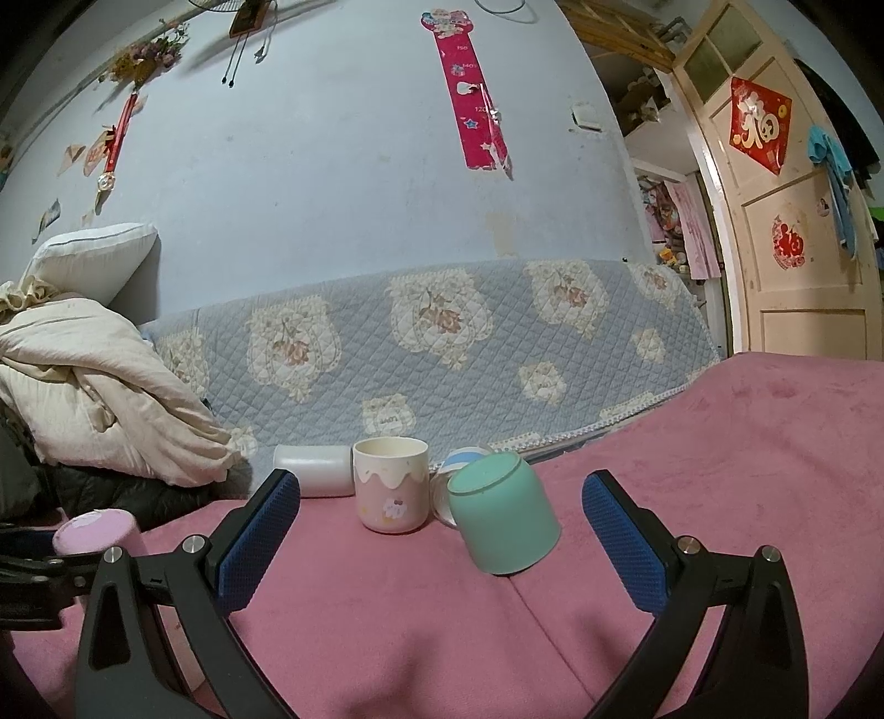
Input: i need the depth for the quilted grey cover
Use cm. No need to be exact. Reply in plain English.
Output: I'd say 63 cm.
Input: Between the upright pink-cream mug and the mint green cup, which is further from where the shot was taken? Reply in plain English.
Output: The upright pink-cream mug.
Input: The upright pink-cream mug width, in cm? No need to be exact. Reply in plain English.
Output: roughly 8 cm
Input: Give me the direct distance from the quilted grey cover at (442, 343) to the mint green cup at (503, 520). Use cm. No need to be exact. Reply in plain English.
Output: About 41 cm, straight-line.
